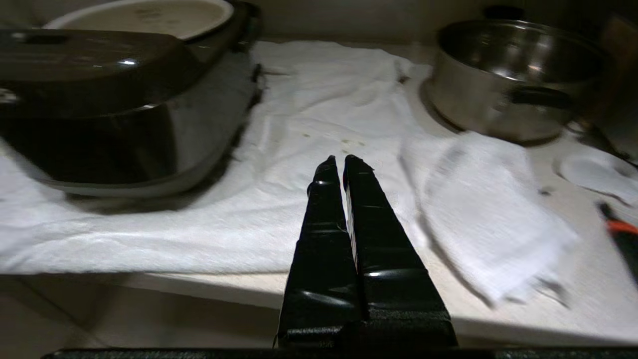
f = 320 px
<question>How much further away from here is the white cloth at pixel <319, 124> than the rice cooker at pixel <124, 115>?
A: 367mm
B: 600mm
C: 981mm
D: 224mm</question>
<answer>D: 224mm</answer>
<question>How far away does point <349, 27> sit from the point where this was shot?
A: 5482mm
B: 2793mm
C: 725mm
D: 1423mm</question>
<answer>C: 725mm</answer>
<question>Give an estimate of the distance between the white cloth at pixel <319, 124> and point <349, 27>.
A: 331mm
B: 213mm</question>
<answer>A: 331mm</answer>
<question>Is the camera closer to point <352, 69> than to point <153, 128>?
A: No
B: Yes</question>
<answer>A: No</answer>
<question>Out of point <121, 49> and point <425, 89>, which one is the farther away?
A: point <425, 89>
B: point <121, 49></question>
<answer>A: point <425, 89></answer>
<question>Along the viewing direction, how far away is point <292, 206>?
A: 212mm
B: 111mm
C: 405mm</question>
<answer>C: 405mm</answer>
